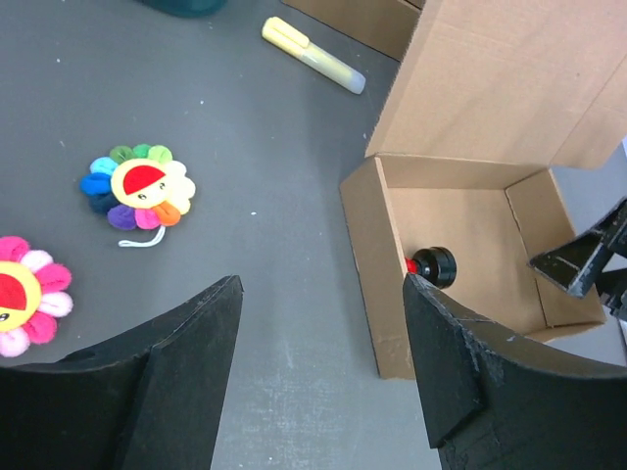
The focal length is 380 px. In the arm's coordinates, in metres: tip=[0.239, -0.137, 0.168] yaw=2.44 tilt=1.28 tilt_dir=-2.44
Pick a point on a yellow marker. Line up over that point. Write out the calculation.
Yellow marker: pixel (313, 67)
Where the gripper would land: (219, 330)
Gap right in the picture ≈ 0.068 m
Gap up in the picture ≈ 0.270 m
Picture right, in the arm's axes = (cos(yaw), sin(yaw)) = (cos(2.44), sin(2.44)) = (-0.764, 0.645)
Picture up, in the arm's axes = (-sin(yaw), cos(yaw)) = (-0.645, -0.764)
Move = gap right · picture right + gap up · picture up = 0.068 · (-0.764, 0.645) + 0.270 · (-0.645, -0.764) = (-0.226, -0.162) m
Target = tip + move = (0.239, -0.137) + (-0.226, -0.162) = (0.013, -0.299) m
Length of the move = √((-0.226)² + (-0.162)²) = 0.278 m
Lined up already (within 0.02 m)? 0.278 ≥ 0.02, so no
